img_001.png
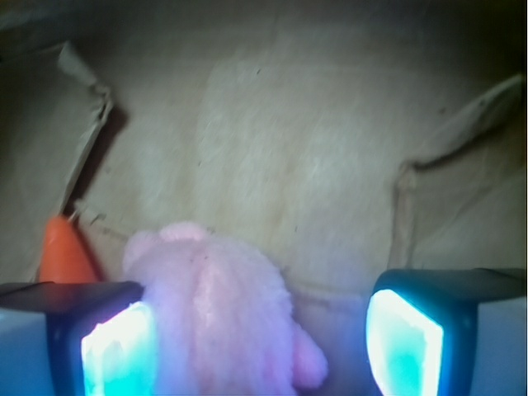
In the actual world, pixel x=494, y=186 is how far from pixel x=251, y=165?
I'd say 6.5 centimeters.

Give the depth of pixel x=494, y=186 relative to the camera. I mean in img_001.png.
Looks like 6.5 centimeters.

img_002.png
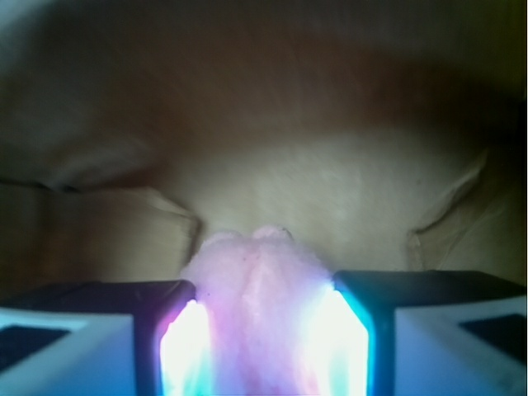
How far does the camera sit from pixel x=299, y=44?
I'd estimate 9.7 centimeters.

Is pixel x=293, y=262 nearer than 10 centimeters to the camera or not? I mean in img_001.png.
yes

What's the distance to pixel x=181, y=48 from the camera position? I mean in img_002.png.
Close to 10.1 centimeters.

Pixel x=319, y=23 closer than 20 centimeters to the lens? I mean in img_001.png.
yes

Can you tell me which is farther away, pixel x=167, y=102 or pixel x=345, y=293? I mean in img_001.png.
Farther: pixel x=167, y=102

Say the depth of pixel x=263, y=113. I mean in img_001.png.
Estimated at 8.7 centimeters.

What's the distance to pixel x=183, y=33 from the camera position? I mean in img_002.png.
That's 9.4 centimeters.

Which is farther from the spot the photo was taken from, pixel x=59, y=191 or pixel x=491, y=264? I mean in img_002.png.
The more distant is pixel x=59, y=191.

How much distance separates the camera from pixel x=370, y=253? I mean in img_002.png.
It's 11.3 centimeters away.

